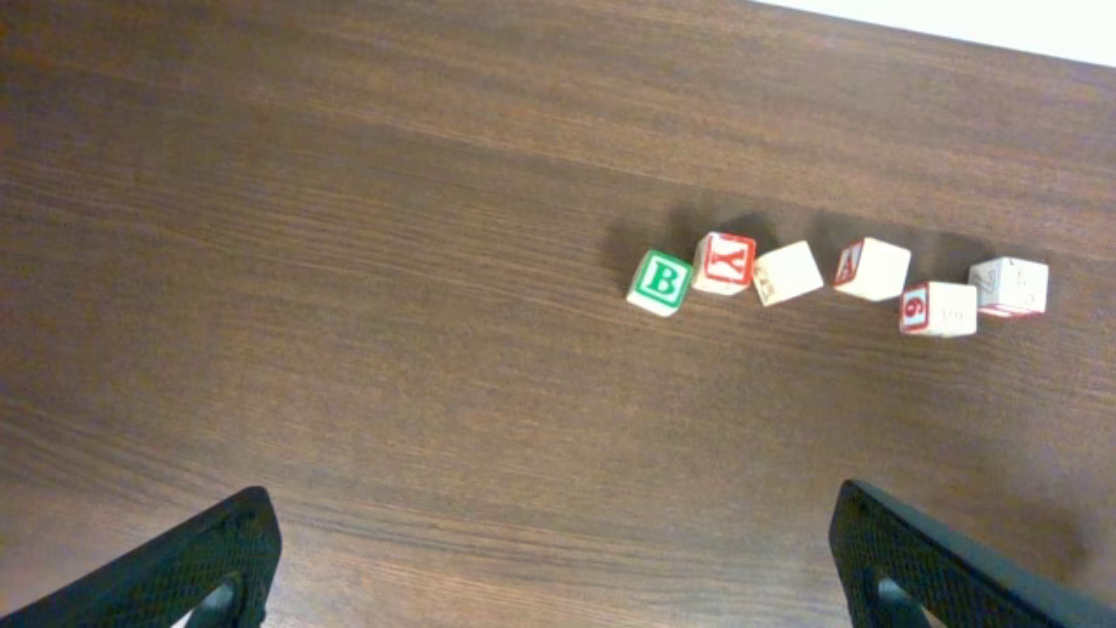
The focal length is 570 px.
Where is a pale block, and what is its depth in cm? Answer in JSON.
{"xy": [785, 269], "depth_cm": 35.2}
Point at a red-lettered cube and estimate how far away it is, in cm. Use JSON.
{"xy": [726, 252], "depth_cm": 35.2}
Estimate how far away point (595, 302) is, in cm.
37.8
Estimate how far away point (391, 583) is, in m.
0.350
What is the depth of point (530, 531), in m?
0.357
